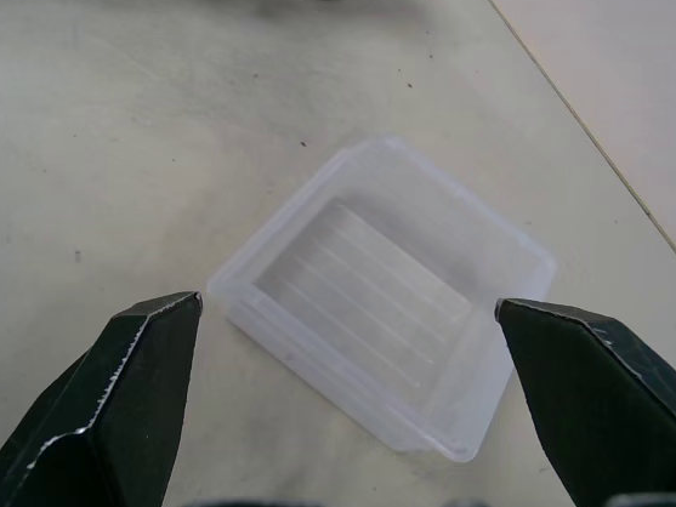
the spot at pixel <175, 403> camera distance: 84 mm
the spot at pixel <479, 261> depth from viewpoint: 244 mm
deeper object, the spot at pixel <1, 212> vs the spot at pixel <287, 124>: the spot at pixel <287, 124>
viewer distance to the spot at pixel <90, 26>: 233 mm
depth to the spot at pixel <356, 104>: 270 mm
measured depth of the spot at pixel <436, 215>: 249 mm
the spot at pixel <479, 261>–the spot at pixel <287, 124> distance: 119 mm
